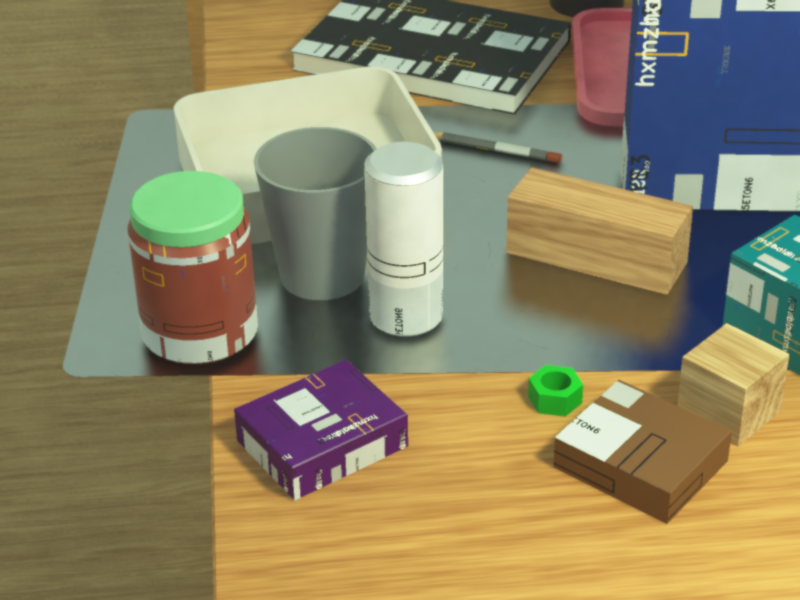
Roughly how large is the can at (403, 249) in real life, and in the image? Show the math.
Actual size ≈ 13.9 cm
Opposite edges: (403, 142), (403, 336)
Apparent size = 336 − 142 = 194 px
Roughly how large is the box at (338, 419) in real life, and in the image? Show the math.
Actual size ≈ 9.5 cm
Opposite edges: (255, 459), (387, 396)
Apparent size = √((387 − 255)² + (459 − 396)²) = 146 px
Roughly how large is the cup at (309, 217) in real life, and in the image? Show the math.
Actual size ≈ 12.5 cm
Opposite edges: (302, 297), (317, 127)
Apparent size = √((317 − 302)² + (297 − 127)²) = 171 px
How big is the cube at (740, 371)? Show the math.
Actual size ≈ 6.2 cm
Opposite edges: (707, 419), (761, 341)
Apparent size = √((761 − 707)² + (419 − 341)²) = 95 px
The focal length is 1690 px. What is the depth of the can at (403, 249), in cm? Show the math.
Distance = focal length × actual size ÷ apparent size = 1690 × 13.9 ÷ 194 = 121.1 cm
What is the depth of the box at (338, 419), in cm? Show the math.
Distance = focal length × actual size ÷ apparent size = 1690 × 9.5 ÷ 146 = 110.0 cm
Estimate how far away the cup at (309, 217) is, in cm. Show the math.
Distance = focal length × actual size ÷ apparent size = 1690 × 12.5 ÷ 171 = 123.5 cm
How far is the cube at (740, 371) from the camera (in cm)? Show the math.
Distance = focal length × actual size ÷ apparent size = 1690 × 6.2 ÷ 95 = 110.3 cm
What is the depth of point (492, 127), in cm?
143.4
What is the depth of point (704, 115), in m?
1.275
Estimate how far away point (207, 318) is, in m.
1.149
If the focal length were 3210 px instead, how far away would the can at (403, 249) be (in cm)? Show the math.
Distance = focal length × actual size ÷ apparent size = 3210 × 13.9 ÷ 194 = 230.0 cm
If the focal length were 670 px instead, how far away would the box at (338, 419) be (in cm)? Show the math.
Distance = focal length × actual size ÷ apparent size = 670 × 9.5 ÷ 146 = 43.6 cm
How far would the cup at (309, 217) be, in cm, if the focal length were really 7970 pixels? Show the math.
Distance = focal length × actual size ÷ apparent size = 7970 × 12.5 ÷ 171 = 582.6 cm
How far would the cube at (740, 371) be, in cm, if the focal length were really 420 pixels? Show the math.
Distance = focal length × actual size ÷ apparent size = 420 × 6.2 ÷ 95 = 27.4 cm
